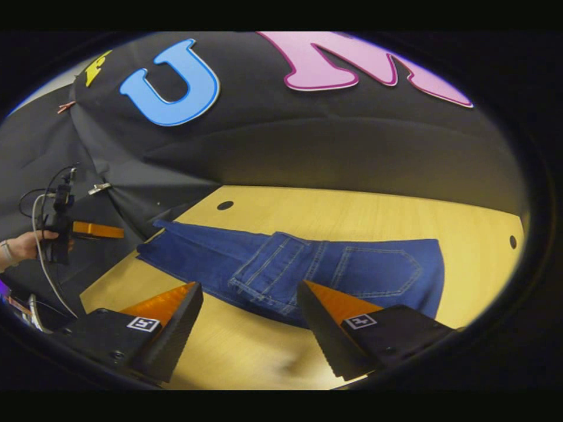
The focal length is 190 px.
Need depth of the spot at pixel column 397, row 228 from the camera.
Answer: 31.0 centimeters
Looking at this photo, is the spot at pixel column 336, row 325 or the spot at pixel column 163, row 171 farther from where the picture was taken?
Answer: the spot at pixel column 163, row 171
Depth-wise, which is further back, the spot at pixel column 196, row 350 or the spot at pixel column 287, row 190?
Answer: the spot at pixel column 287, row 190
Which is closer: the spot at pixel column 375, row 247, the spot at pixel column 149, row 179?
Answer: the spot at pixel column 375, row 247
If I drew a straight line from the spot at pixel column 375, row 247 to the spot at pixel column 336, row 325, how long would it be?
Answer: 22.8 centimeters
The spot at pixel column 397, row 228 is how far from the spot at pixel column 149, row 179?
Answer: 85.9 centimeters
